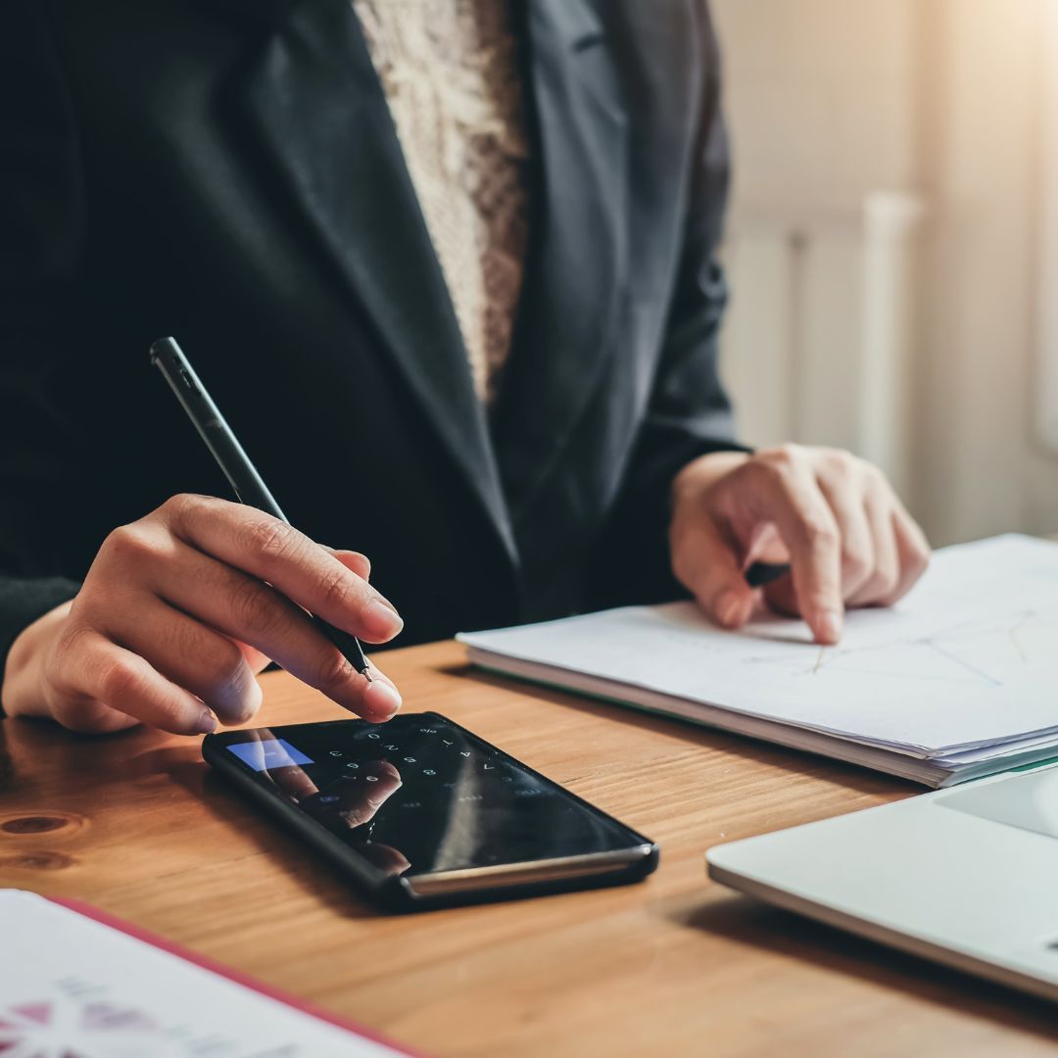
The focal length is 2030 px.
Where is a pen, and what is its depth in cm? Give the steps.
Position in the image: (236, 464)
Edges: (157, 341), (369, 680)
Size in the image = sqrt((369 - 157)^2 + (680 - 341)^2) = 400 px
Actual size: about 13.0 cm
Depth = focal length * actual size / size in the image = 2030 * 13.0 / 400 = 66.0 cm
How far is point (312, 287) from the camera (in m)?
0.917
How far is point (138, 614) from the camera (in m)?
0.652
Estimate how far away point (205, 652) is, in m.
0.646
